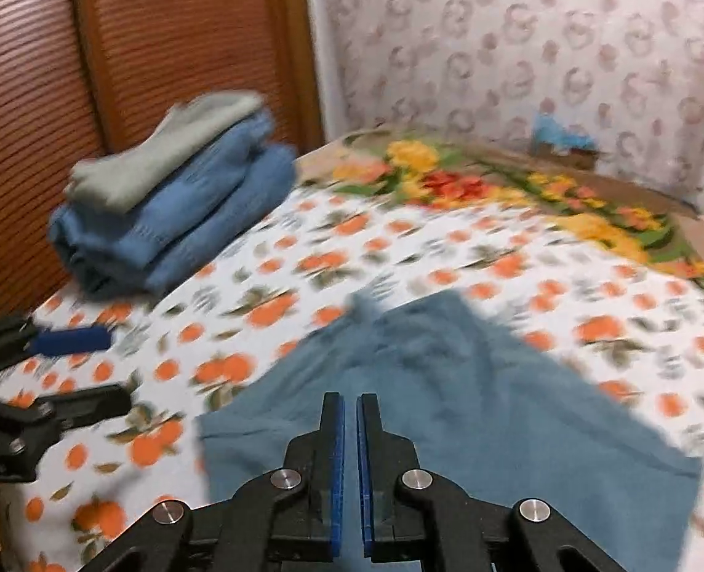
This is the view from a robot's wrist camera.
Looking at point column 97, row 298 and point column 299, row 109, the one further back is point column 299, row 109.
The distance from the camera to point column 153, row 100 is 0.83m.
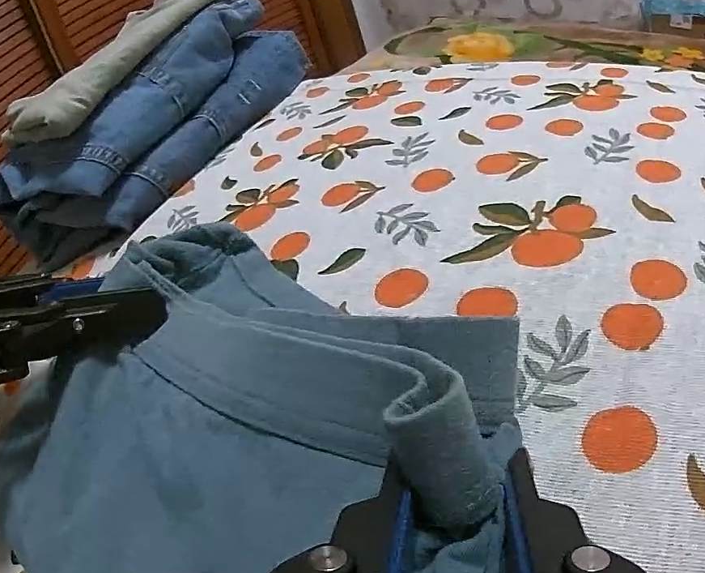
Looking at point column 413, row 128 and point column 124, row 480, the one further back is point column 413, row 128.
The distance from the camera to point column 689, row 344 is 0.14m.
